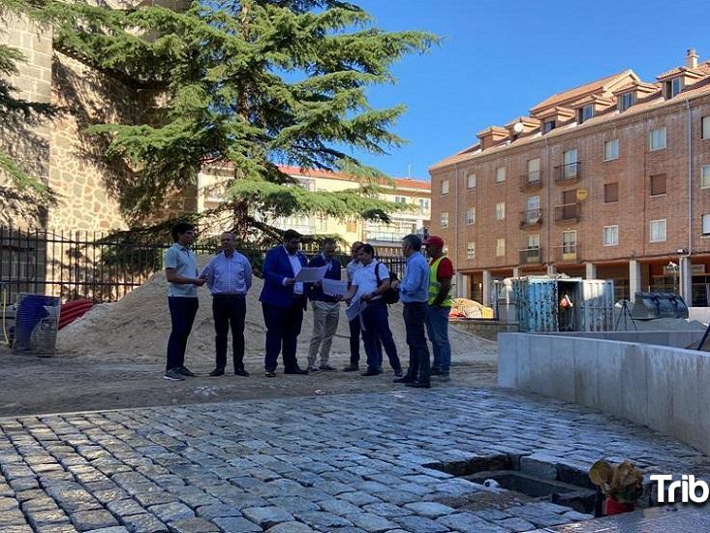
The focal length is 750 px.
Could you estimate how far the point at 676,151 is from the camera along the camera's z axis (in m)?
40.6

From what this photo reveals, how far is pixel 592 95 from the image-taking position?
47.5 metres

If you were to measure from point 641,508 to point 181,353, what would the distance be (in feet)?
20.9

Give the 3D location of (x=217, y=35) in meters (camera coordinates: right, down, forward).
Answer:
(-3.71, -6.23, 20.08)

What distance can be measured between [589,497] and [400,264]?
1597cm

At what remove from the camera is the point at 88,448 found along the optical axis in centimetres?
484

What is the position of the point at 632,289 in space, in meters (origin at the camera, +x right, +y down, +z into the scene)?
(15.62, 1.28, 42.19)

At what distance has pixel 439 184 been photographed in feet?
189

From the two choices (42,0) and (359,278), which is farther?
(42,0)

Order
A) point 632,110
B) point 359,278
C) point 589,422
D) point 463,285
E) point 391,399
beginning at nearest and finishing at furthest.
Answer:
point 589,422, point 391,399, point 359,278, point 632,110, point 463,285

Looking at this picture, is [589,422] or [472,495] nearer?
[472,495]

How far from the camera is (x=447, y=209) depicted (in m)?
56.3

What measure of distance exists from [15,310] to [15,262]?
5.15m

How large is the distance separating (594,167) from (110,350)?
3730 cm

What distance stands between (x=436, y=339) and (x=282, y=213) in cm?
1159

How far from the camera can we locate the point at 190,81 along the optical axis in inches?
830

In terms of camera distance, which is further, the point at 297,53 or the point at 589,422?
the point at 297,53

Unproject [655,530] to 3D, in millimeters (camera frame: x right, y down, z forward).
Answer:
(1270, 1117, 3178)

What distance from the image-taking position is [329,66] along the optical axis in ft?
70.7

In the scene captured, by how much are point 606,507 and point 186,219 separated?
20.1 m

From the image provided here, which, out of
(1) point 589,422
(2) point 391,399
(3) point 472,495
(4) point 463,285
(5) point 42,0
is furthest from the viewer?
(4) point 463,285

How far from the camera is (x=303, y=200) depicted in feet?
65.3

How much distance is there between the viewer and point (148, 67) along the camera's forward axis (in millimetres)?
22214
